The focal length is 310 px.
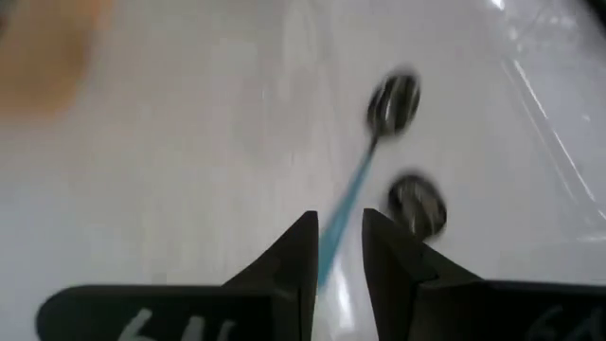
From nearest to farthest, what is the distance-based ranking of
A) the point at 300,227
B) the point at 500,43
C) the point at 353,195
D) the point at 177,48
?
the point at 300,227, the point at 353,195, the point at 177,48, the point at 500,43

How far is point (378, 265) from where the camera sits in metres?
0.086

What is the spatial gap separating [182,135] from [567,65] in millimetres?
355

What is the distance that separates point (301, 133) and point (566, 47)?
0.293m

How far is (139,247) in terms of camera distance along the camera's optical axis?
0.576 ft

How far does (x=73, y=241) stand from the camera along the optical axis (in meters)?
0.173

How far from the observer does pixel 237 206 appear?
193 mm

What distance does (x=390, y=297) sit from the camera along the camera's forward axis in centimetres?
7.8

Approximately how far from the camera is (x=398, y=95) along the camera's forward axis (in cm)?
24.0

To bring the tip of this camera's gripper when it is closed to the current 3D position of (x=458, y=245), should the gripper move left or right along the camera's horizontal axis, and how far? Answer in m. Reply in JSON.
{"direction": "right", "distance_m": 0.090}

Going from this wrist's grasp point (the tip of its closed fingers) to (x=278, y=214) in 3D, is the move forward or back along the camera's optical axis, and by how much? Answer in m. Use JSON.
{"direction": "forward", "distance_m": 0.085}

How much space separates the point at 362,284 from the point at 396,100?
139 millimetres

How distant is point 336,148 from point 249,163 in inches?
2.47

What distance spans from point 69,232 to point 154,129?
80 millimetres

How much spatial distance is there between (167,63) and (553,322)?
26.3cm

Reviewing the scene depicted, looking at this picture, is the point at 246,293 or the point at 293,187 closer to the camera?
the point at 246,293

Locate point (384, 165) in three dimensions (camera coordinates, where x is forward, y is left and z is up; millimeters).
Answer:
(220, -57, 5)

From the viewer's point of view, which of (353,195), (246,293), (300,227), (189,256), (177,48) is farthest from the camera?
(177,48)

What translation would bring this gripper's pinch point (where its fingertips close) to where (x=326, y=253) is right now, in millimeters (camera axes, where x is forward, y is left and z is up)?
(77, -2, -31)

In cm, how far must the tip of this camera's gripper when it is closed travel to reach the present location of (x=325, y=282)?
8.4

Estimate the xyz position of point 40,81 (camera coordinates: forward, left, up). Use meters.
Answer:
(0.214, 0.187, 0.063)

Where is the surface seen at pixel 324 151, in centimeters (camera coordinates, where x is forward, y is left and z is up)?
(21.8, -1.4, 1.5)

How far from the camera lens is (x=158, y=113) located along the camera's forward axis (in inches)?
8.50

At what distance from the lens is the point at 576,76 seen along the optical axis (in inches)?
11.27

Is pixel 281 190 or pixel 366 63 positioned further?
pixel 366 63

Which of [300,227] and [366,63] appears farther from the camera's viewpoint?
[366,63]

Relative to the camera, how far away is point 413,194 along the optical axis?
0.687 feet
